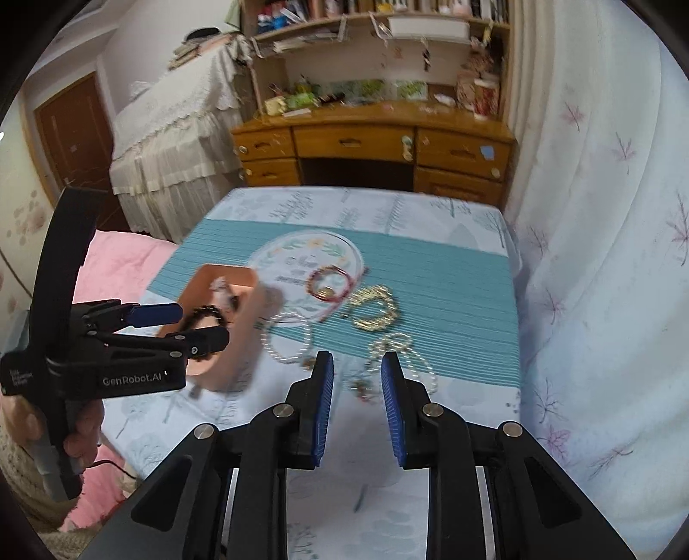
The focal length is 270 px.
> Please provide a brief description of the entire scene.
A table covered with a patterned cloth and a teal striped section holds several pieces of beaded jewellery beside an orange-pink container. Black gripper jaws with blue pads appear in the foreground, and a second gripper is held by a hand on the left. Behind the table stands a wooden desk with shelves above it, and a pale curtain with a branch-like pattern hangs on the right.
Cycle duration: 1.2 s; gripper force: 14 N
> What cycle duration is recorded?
The recorded cycle duration is 1.2 s.
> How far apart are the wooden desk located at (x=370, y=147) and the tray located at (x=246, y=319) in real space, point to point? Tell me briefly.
Approximately 0.825 m.
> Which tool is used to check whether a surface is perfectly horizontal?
A spirit level
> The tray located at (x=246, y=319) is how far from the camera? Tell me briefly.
Estimated at 0.327 m.
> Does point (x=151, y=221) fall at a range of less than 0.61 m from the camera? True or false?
False.
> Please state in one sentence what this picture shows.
The picture shows a gripper camera's view of a cloth-covered table on which beaded jewellery and an orange-pink container have been placed, with a wooden desk behind it.
